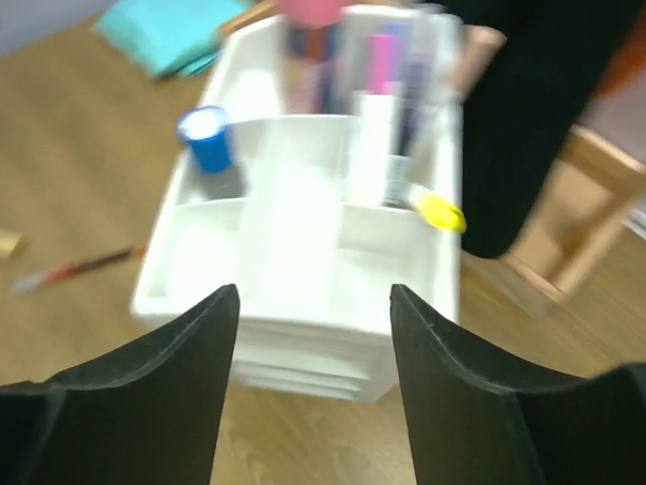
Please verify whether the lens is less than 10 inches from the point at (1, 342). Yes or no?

no

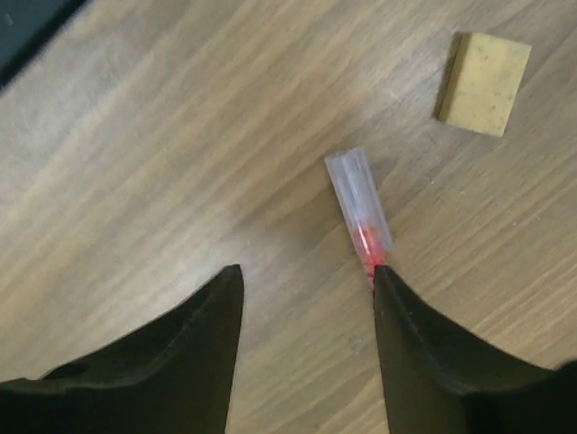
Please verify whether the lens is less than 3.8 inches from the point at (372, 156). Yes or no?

no

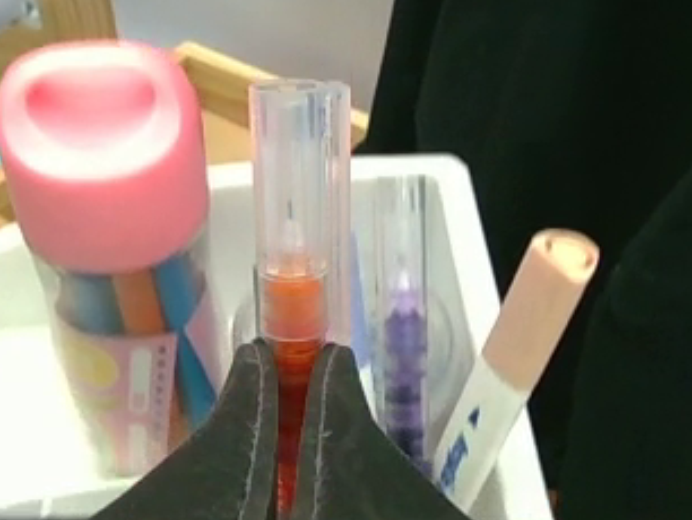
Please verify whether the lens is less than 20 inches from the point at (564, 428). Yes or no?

yes

